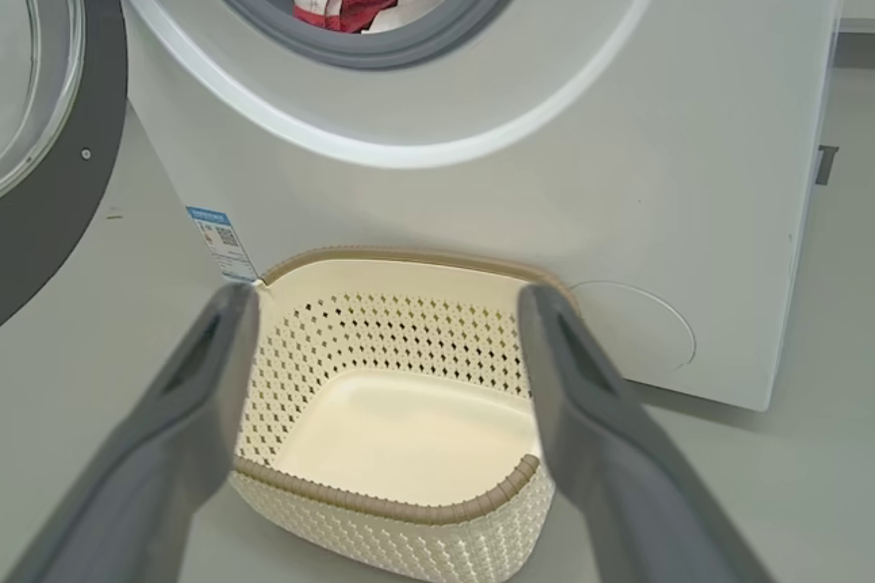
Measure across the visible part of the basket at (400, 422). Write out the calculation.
Physical span ≈ 21.5 cm
Endpoints: (380, 566), (425, 254)
Span in pixels = √((425 − 380)² + (566 − 254)²) = 315 px
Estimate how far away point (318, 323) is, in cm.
56.3
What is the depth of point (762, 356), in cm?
40.6
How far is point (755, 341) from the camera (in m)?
0.40
